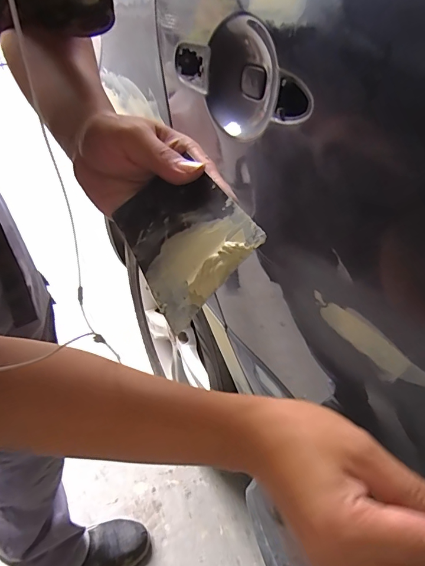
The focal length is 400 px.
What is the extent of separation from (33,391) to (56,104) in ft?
0.84

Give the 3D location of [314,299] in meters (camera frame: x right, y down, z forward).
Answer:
(0.082, 0.013, 0.320)

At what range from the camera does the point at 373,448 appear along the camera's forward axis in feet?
0.72

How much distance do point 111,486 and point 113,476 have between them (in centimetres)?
2.6

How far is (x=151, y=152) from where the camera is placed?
0.26 m

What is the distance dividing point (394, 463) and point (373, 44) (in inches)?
9.10

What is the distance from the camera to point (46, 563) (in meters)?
0.78

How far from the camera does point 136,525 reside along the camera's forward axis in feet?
2.95

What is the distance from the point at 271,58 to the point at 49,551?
936 mm

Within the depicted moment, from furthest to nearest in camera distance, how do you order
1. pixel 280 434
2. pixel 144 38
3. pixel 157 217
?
pixel 144 38 → pixel 157 217 → pixel 280 434

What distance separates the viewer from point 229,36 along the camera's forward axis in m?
0.36

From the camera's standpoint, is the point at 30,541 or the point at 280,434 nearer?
the point at 280,434

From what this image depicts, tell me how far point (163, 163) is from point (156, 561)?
0.93 m

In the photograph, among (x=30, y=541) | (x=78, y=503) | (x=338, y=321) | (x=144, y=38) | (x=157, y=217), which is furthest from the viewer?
(x=78, y=503)

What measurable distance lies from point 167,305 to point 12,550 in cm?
78.9

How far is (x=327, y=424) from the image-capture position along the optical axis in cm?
23.2

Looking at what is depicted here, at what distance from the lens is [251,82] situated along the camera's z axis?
0.36 metres

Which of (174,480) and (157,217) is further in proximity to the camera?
(174,480)

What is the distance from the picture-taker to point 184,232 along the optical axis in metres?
0.24

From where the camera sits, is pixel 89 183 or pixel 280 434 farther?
pixel 89 183

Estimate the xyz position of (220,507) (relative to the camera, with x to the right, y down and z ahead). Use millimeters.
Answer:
(19, 543, 963)

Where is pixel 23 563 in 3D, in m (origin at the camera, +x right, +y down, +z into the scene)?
(-0.369, 0.549, 0.779)

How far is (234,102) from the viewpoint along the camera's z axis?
380 mm
